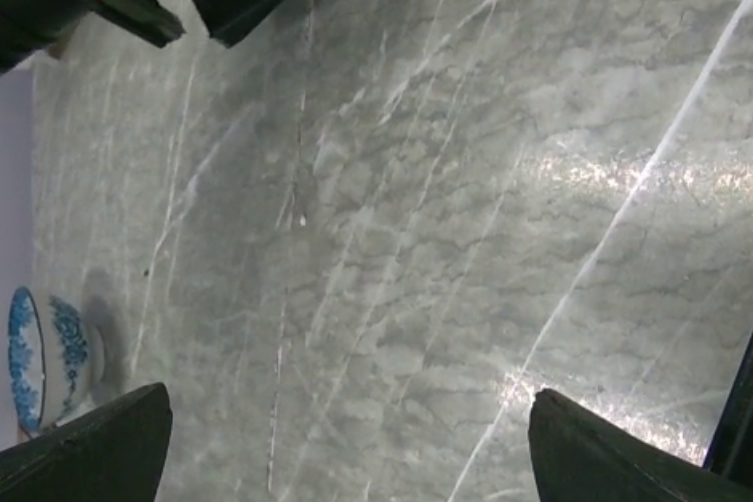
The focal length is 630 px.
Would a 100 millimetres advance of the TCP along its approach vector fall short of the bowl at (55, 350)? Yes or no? Yes
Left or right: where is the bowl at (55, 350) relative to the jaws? left
